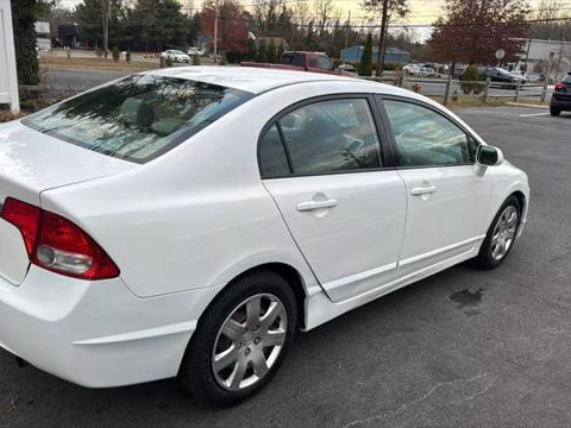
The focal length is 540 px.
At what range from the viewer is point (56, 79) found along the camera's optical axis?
60.4 feet

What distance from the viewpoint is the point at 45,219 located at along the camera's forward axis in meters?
2.00

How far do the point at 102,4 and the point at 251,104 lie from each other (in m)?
71.6

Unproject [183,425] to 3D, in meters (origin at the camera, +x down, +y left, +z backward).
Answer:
(0.97, 0.47, -2.47)

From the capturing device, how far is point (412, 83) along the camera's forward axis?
90.9 feet

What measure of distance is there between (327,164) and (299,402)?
1231 mm

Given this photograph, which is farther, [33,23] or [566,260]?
[33,23]

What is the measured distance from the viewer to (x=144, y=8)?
74.1m

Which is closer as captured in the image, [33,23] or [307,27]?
[33,23]

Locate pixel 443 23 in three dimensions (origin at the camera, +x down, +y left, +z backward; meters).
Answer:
(-13.88, -11.43, -39.98)

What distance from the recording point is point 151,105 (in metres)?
2.81

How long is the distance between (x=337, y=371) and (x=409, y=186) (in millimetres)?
1178

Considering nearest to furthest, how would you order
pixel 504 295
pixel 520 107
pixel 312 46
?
pixel 504 295 → pixel 520 107 → pixel 312 46

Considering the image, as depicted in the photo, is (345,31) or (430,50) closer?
(430,50)

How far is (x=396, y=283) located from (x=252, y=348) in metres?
1.24

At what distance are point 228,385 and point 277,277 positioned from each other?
22.1 inches

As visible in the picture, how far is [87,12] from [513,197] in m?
82.0

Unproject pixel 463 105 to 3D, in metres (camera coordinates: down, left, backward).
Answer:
(-4.28, -6.98, -21.67)

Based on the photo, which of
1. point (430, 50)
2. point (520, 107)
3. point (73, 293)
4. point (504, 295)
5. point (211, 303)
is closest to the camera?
point (73, 293)

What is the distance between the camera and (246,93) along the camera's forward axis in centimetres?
272

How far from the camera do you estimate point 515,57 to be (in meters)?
44.4

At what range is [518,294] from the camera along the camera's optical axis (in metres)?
4.30

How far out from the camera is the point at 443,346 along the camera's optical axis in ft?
11.1
